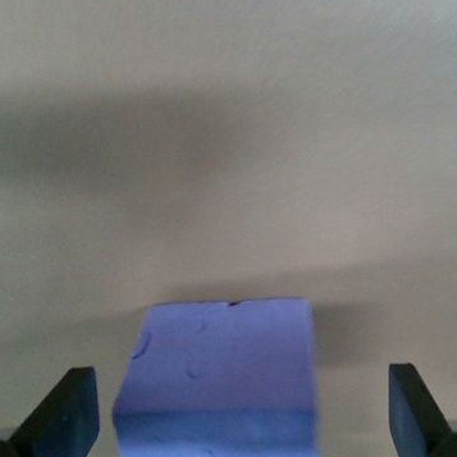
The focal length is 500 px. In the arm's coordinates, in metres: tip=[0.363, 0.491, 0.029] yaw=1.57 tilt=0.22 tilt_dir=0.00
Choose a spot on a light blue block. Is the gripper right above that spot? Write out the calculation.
Light blue block: pixel (214, 410)
Going straight down, the gripper lands at: (245, 371)
Gap right in the picture ≈ -0.006 m
Gap up in the picture ≈ 0.010 m, ignoring height (the point only appears below the landing spot because of the viewpoint)
Picture right, in the arm's axes = (cos(yaw), sin(yaw)) = (cos(1.57), sin(1.57)) = (0.001, 1.000)
Picture up, in the arm's axes = (-sin(yaw), cos(yaw)) = (-1.000, 0.001)
Move = gap right * picture right + gap up * picture up = -0.006 * (0.001, 1.000) + 0.010 * (-1.000, 0.001) = (-0.010, -0.006) m
Goal = tip + move = (0.363, 0.491) + (-0.010, -0.006) = (0.353, 0.485) m
Distance to move = sqrt((-0.010)^2 + (-0.006)^2) = 0.012 m
Lined up (within 0.02 m)? 0.012 < 0.02, so yes
